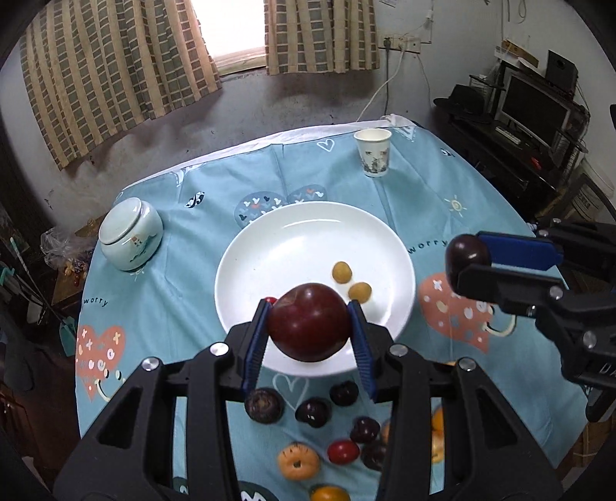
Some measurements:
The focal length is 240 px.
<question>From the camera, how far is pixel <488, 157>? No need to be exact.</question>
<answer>Close to 31 inches.</answer>
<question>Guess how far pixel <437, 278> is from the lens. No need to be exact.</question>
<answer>Roughly 12 inches.</answer>
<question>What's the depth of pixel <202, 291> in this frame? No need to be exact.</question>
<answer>Looks like 12 inches.</answer>
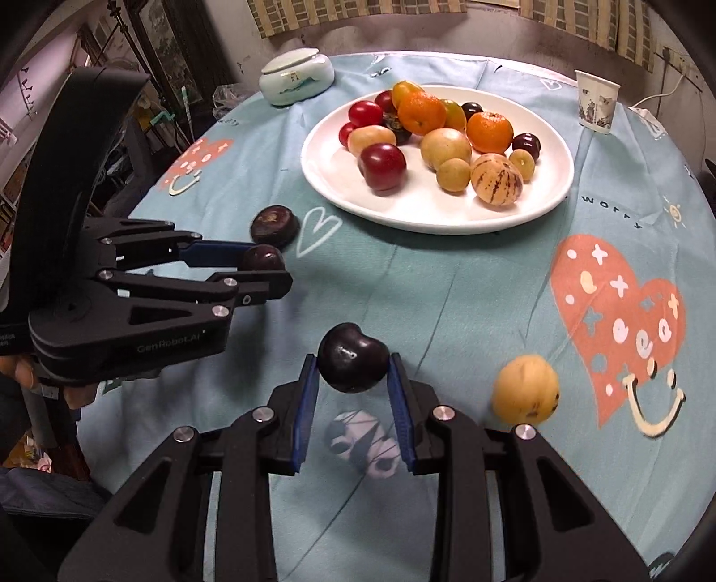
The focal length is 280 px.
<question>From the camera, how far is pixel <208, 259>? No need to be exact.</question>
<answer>Close to 6 inches.</answer>
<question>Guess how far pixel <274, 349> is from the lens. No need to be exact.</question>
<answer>Roughly 7 inches.</answer>
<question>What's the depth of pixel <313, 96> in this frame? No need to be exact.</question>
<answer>Looks like 15 inches.</answer>
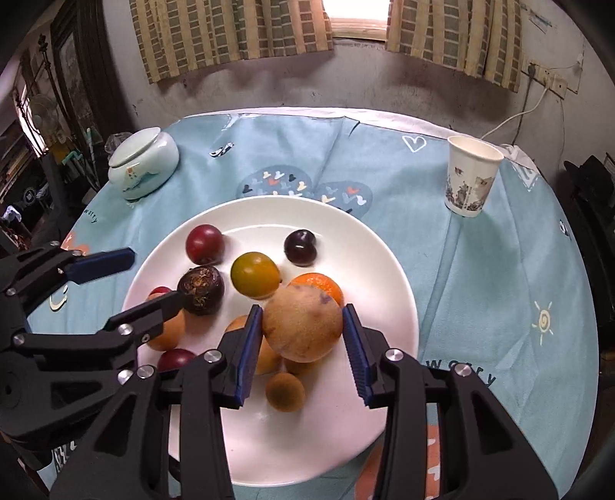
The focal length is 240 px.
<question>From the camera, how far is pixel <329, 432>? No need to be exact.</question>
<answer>Close to 5 inches.</answer>
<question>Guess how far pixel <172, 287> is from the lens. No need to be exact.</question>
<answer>Roughly 8 inches.</answer>
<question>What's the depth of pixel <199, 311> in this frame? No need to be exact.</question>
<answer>Looks like 7 inches.</answer>
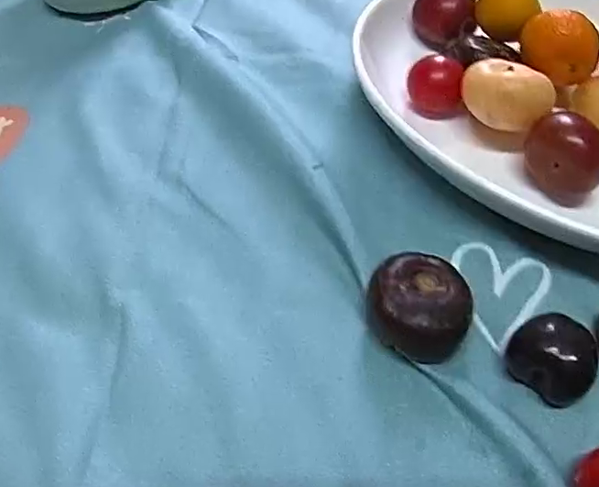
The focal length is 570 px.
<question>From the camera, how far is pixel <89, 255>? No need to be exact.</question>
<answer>Close to 9 inches.</answer>
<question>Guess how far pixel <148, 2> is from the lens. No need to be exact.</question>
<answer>Roughly 15 inches.</answer>
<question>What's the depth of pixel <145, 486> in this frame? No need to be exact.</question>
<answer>Looks like 7 inches.</answer>
